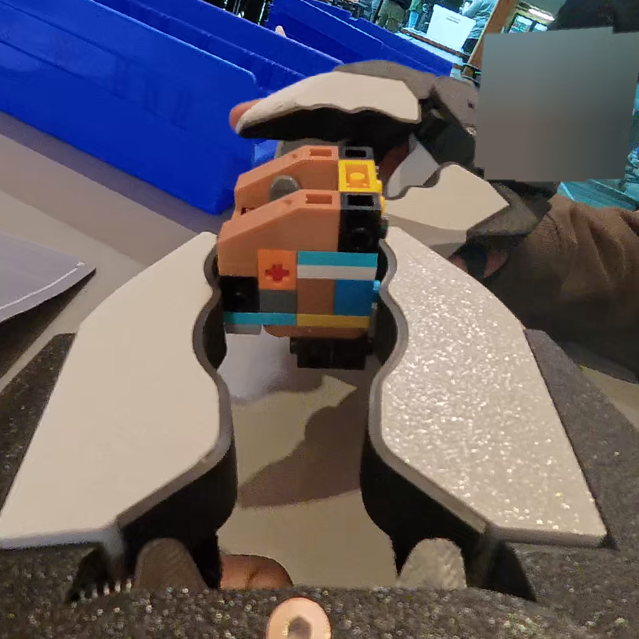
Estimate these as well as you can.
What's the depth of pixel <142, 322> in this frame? 94mm
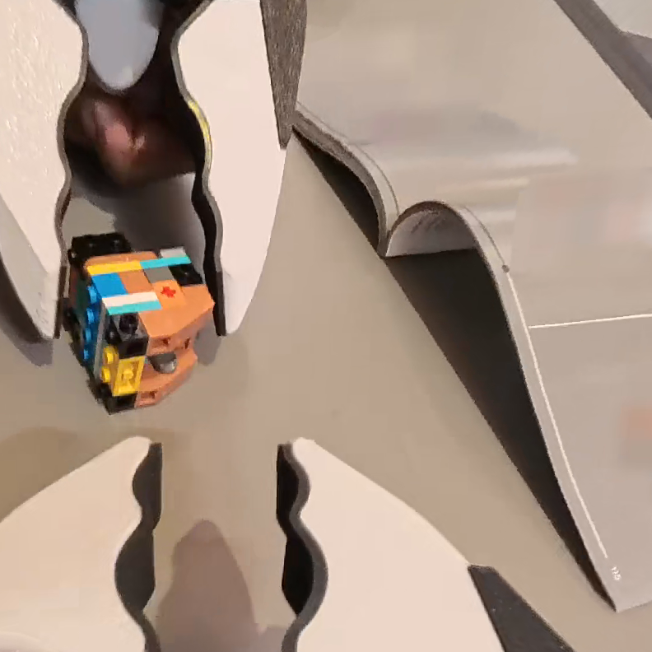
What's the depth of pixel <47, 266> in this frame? 183mm
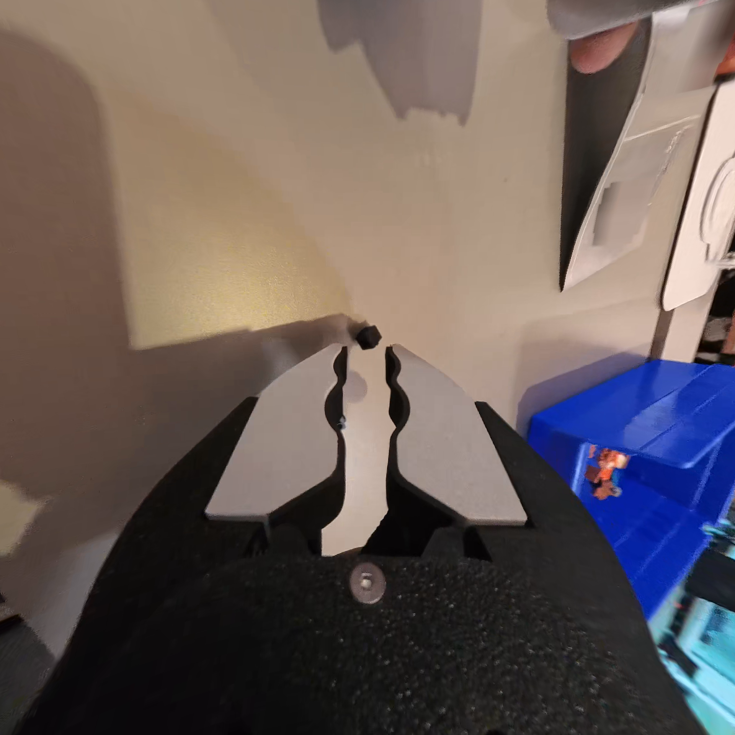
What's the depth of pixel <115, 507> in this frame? 126mm
